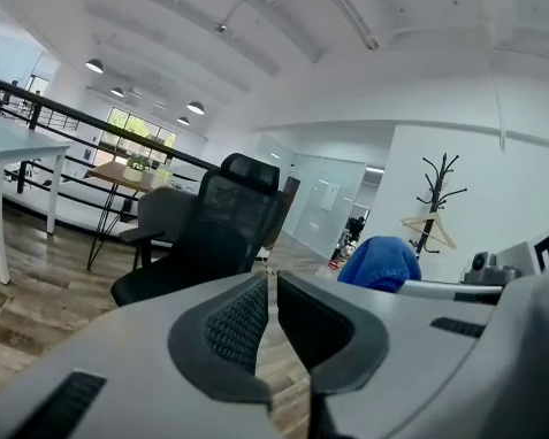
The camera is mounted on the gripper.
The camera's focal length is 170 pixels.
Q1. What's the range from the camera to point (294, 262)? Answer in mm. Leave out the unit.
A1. 2969

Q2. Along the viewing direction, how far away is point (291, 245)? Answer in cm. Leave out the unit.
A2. 398.0

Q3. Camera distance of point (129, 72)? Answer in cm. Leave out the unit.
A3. 333.0

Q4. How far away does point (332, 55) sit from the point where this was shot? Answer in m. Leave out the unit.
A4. 2.092

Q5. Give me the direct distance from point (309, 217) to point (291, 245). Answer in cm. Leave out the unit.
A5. 101.1

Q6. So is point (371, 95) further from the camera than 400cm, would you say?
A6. No.

